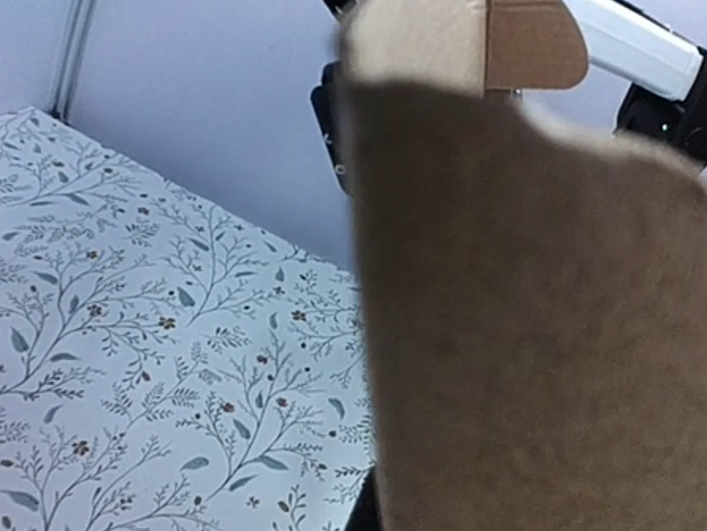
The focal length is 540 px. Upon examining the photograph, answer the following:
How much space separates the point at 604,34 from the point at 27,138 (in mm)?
751

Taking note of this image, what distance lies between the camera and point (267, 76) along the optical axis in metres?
0.731

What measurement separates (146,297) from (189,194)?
247 millimetres

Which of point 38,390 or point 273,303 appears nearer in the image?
point 38,390

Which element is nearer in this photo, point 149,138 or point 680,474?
point 680,474

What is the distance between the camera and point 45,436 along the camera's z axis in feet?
1.205

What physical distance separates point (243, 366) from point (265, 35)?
45.7 centimetres

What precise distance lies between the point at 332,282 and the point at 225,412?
0.288 meters

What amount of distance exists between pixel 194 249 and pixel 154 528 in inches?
14.75

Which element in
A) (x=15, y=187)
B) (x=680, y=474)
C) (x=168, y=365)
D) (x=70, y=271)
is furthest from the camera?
(x=15, y=187)

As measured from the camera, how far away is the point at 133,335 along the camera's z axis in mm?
500

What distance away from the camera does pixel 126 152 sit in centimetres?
84.0

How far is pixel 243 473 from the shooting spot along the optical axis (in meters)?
0.427

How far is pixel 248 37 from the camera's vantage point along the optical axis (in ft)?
2.338

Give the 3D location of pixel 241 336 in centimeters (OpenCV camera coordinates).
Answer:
(-11.9, 7.6, 56.5)

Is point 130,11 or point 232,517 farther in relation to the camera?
point 130,11

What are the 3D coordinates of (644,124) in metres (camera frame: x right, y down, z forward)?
(0.279, -0.132, 0.454)

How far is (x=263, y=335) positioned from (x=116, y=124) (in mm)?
489

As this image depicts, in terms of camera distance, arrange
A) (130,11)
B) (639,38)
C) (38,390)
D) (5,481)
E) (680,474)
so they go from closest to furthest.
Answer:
(680,474)
(5,481)
(639,38)
(38,390)
(130,11)

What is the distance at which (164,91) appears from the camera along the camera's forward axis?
77.9 centimetres

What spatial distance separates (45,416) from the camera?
38.2 centimetres

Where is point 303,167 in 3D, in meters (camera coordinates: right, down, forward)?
(-0.073, -0.142, 0.775)

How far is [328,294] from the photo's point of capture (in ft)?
2.291
